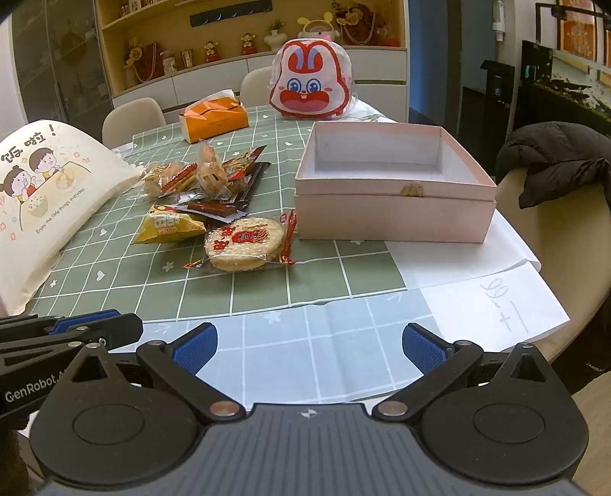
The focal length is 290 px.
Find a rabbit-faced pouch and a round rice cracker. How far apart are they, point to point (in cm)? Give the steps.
Rabbit-faced pouch: at (311, 86), depth ≈ 58.9 cm
Round rice cracker: at (244, 249), depth ≈ 25.2 cm
Difference in the image plane ≈ 40.2 cm
Depth difference = 58.9 - 25.2 = 33.7 cm
Distance = √(difference in the image plane² + depth difference²) = √(40.2² + 33.7²) = 52.5 cm
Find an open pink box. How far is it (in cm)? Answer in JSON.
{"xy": [393, 191], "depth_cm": 24.8}
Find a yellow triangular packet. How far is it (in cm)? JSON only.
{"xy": [170, 228], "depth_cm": 27.4}
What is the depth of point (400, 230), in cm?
27.3
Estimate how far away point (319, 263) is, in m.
0.266
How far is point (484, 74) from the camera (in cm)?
182.7
